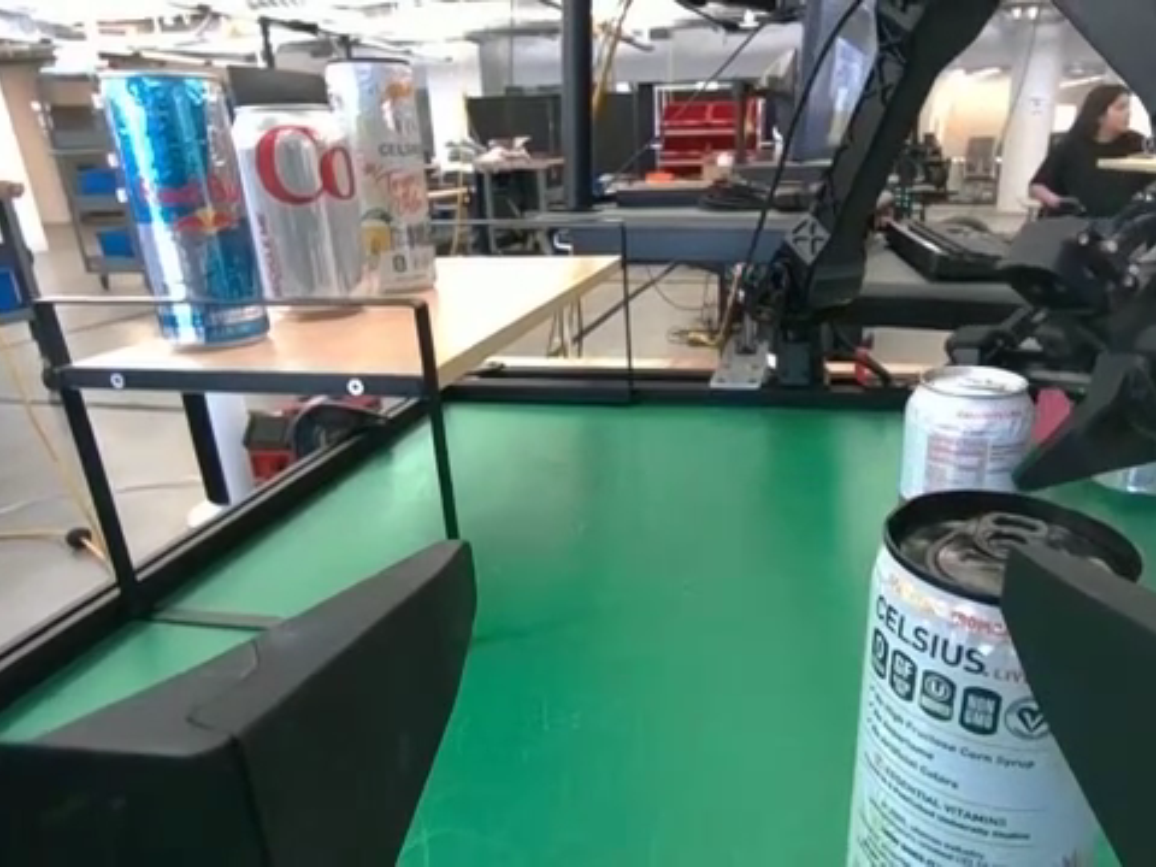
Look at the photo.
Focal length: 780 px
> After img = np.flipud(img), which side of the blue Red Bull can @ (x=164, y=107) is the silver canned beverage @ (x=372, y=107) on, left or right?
right
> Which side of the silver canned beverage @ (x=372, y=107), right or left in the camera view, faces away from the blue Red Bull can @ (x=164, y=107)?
right
